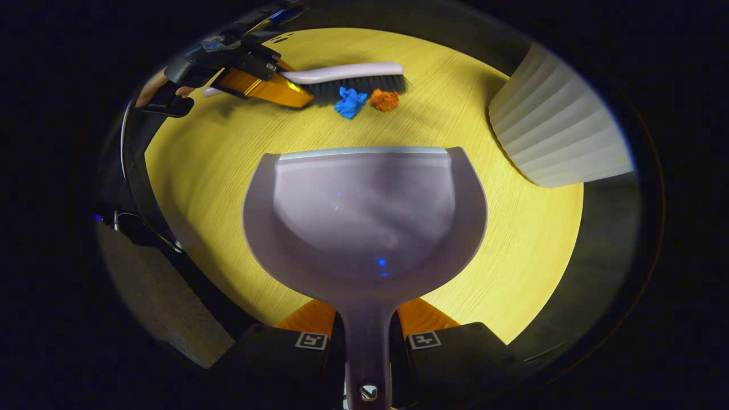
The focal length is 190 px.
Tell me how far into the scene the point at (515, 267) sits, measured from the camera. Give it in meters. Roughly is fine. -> It's about 0.19m away.
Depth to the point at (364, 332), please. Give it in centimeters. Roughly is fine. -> The camera is 8cm from the point at (364, 332).
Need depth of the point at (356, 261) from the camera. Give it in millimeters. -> About 164mm from the camera.
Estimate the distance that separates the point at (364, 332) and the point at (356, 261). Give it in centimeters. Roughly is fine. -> 9cm or so.
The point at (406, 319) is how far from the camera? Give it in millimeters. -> It's 88mm away.
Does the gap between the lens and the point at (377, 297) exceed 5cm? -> yes
